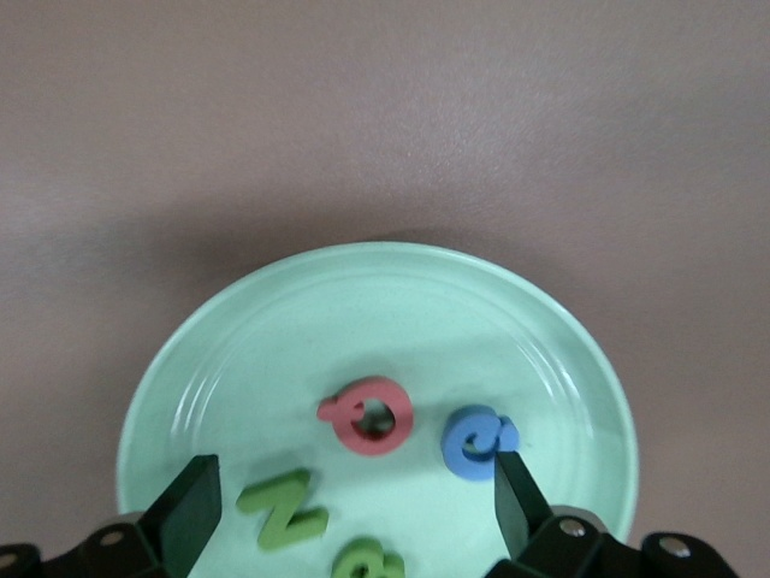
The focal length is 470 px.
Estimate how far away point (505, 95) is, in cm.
17.3
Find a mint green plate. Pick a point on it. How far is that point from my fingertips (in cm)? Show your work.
Where the fingertips would meet: at (357, 460), depth ~ 16.4 cm
Mint green plate: at (437, 319), depth ~ 18.3 cm
Forward = object depth - fingertip depth = 18.3 - 16.4 = 1.9 cm
Right of the fingertips ~ 3.0 cm
Down from the fingertips ~ -4.8 cm
Distance = sqrt(forward**2 + right**2 + down**2) = sqrt(1.9**2 + 3.0**2 + (-4.8)**2) = 6.0 cm
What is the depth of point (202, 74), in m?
0.168
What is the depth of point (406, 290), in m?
0.179
